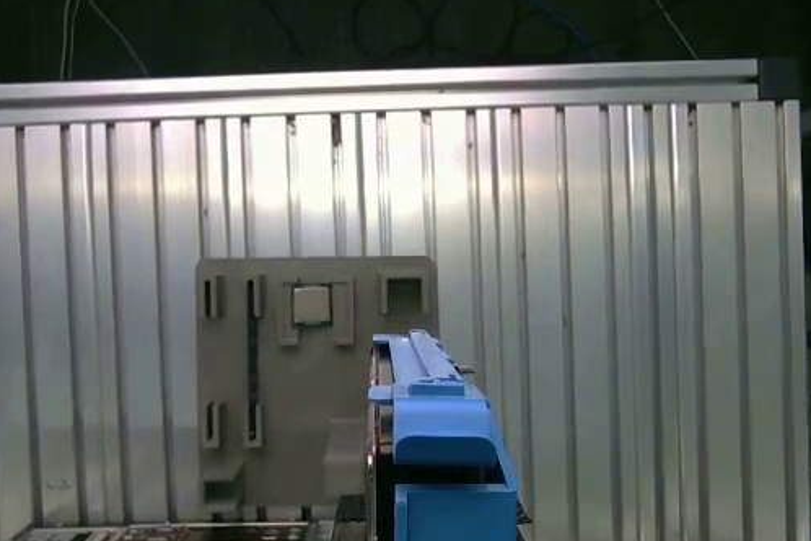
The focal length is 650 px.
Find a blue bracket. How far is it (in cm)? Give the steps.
Pixel: (453, 525)
Edge pixels: (395, 492), (515, 480)
Span in the image = √((515 - 395)² + (492 - 480)²) = 121 px
Actual span ≈ 2.1 cm
Depth = focal length · actual span / span in the image = 650 · 2.1 / 121 = 11.3 cm
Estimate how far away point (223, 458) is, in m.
0.561
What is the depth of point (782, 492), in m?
0.580
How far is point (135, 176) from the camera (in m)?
0.570
